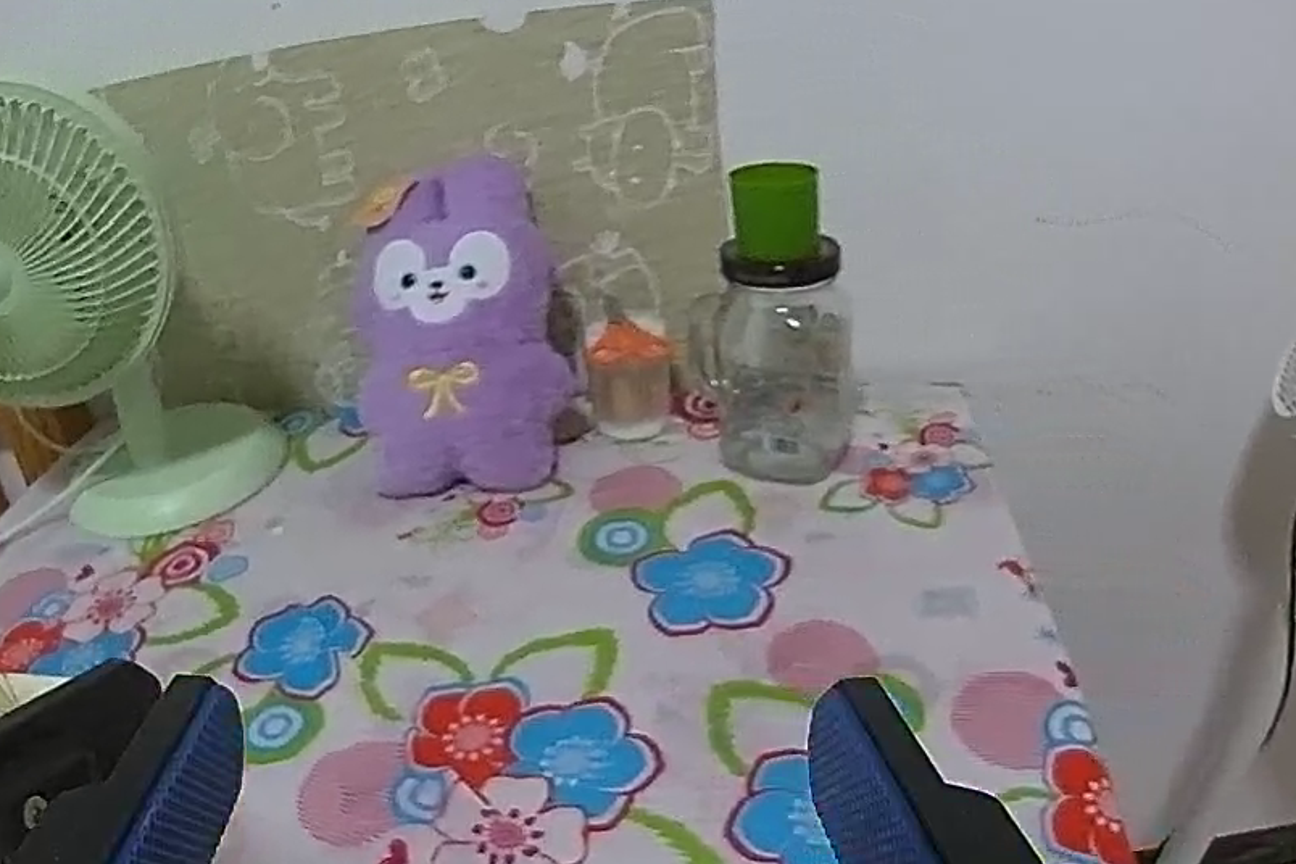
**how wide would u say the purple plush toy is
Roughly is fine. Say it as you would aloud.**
One hundred twenty-one millimetres

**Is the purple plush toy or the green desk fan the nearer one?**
The green desk fan

